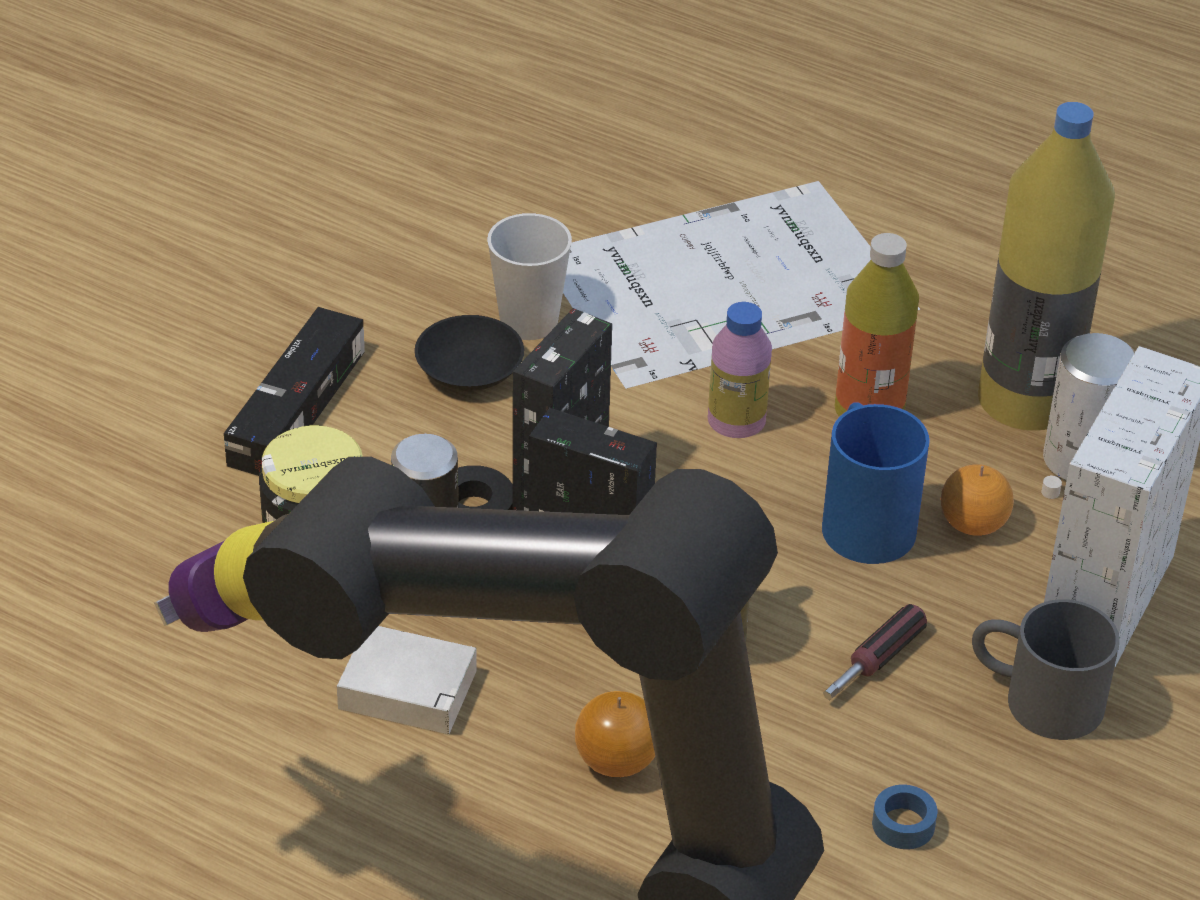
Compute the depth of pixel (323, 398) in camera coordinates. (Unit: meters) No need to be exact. 2.5 metres
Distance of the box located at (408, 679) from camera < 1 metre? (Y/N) N
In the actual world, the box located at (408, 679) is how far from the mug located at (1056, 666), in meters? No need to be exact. 0.5 metres
